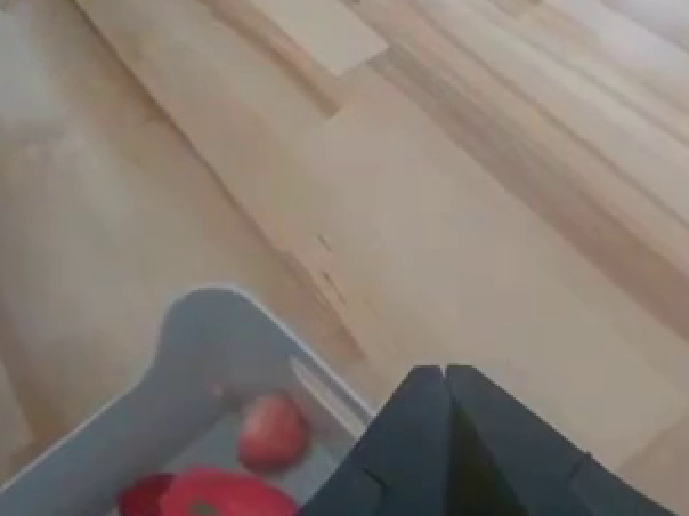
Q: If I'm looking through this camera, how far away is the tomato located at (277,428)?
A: Its depth is about 0.292 m.
